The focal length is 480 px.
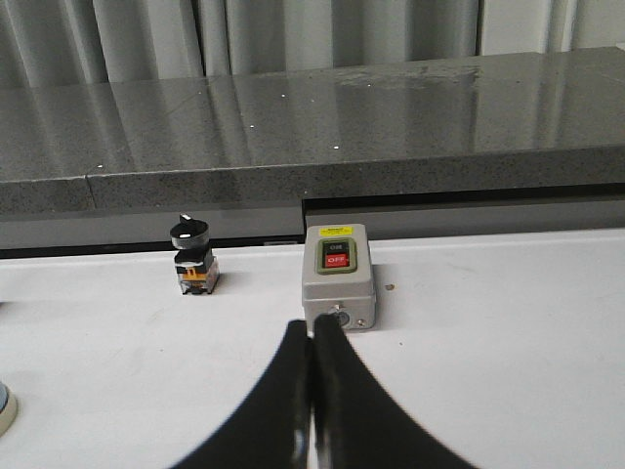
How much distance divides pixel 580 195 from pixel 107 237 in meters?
0.515

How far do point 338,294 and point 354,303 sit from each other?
0.048ft

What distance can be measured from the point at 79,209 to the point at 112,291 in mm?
106

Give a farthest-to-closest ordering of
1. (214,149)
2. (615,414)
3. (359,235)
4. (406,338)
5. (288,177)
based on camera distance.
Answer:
(214,149), (288,177), (359,235), (406,338), (615,414)

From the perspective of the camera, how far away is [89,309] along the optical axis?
0.457 m

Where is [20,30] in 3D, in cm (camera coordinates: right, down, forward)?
(-61.7, -41.1, 103.6)

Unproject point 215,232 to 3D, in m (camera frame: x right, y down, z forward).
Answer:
(-0.106, 0.010, 0.543)

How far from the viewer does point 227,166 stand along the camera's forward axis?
1.640 feet

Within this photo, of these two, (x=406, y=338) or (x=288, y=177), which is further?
(x=288, y=177)

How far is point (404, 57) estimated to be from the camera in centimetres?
103.1

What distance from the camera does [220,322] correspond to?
42.1 cm

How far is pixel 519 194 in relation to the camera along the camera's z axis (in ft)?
1.664

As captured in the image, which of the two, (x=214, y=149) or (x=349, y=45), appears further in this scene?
(x=349, y=45)

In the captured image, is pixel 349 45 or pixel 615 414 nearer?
pixel 615 414

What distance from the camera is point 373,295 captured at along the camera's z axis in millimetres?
380

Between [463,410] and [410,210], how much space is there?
241 millimetres

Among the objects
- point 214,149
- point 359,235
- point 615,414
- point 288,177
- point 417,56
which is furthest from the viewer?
point 417,56

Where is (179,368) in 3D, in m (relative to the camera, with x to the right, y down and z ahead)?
(-0.101, 0.113, 0.375)

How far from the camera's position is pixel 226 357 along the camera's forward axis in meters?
0.383

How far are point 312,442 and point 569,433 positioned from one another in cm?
27.5

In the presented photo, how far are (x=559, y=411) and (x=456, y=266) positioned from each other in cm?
17.9

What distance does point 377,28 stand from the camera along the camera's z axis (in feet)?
3.447

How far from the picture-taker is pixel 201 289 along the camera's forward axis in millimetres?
460
